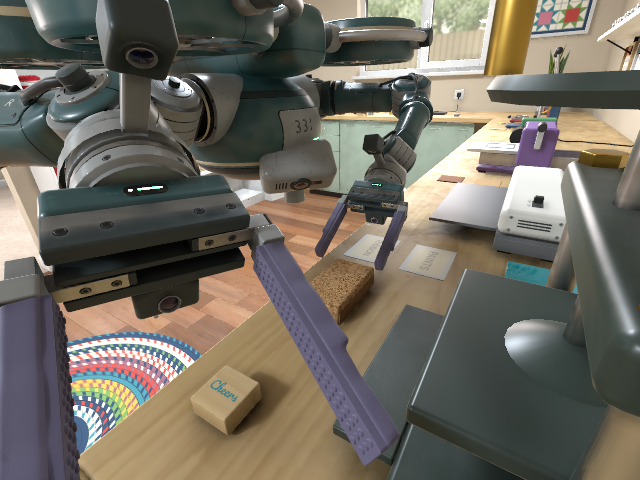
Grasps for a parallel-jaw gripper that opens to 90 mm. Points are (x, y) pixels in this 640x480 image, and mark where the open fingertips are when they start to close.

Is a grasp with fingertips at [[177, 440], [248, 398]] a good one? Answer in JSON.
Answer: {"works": false, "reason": "finger_hits_object"}

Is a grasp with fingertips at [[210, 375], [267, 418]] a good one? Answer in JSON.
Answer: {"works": true}

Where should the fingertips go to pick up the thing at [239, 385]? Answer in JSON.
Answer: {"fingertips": [[198, 384], [260, 433]]}

